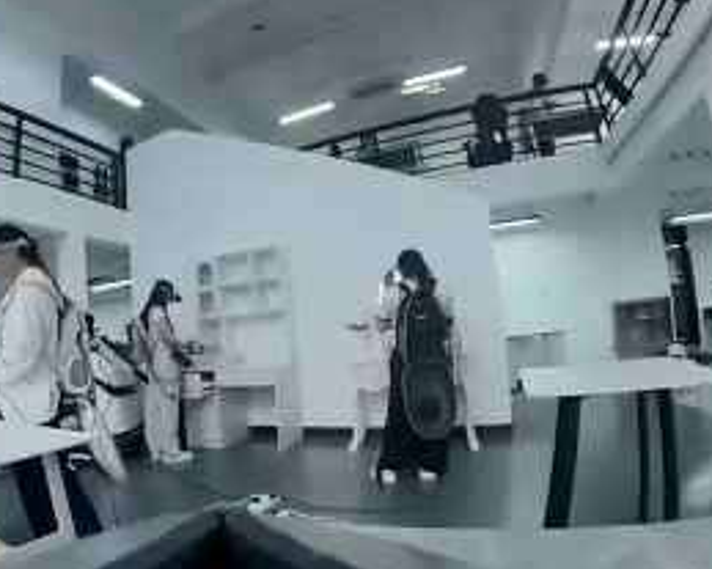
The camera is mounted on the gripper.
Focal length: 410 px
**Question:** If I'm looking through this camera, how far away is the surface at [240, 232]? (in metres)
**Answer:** 4.002 m from the camera.

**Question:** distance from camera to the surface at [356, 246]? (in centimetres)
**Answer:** Somewhere near 377.7 cm.

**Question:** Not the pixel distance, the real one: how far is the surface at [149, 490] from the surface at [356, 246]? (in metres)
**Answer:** I get 2.619 m.

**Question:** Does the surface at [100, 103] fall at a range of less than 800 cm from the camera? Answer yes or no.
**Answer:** Yes.

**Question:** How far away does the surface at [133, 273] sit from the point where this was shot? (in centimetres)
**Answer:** It's 421.6 cm away.

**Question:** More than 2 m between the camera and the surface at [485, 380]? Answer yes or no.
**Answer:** Yes.

